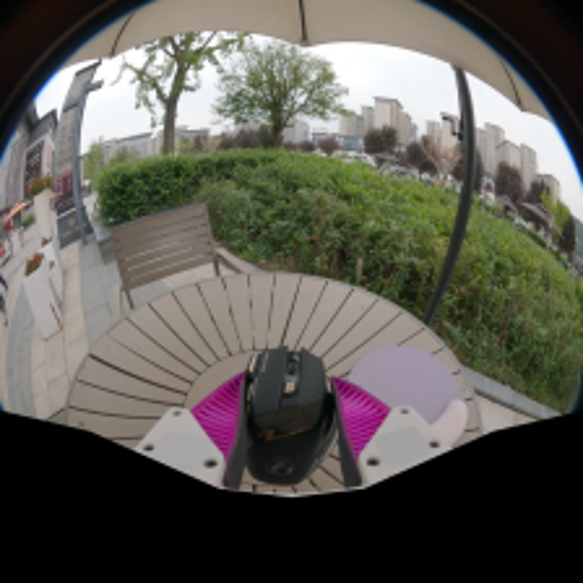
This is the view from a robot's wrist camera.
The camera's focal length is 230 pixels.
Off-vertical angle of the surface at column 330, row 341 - 90 deg
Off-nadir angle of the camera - 56 deg
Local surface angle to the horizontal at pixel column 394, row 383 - 1 deg
